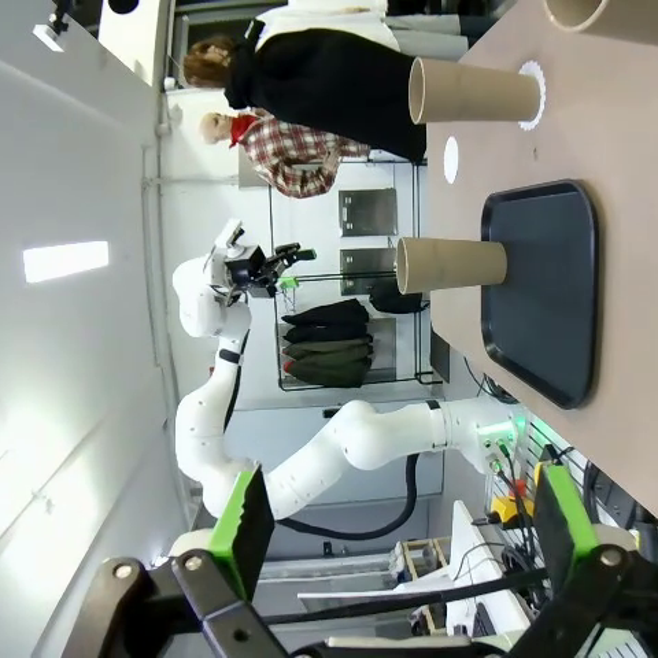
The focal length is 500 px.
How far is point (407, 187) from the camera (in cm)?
423.0
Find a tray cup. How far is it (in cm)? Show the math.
Pixel: (451, 265)
Endpoints: (451, 240), (451, 288)
Apparent size = 288 - 240 = 48 px
Physical size ≈ 6.9 cm
Distance = focal length × physical size / apparent size = 500 × 6.9 / 48 = 71.9 cm
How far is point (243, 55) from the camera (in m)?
1.680
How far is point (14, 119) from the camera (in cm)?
194.6
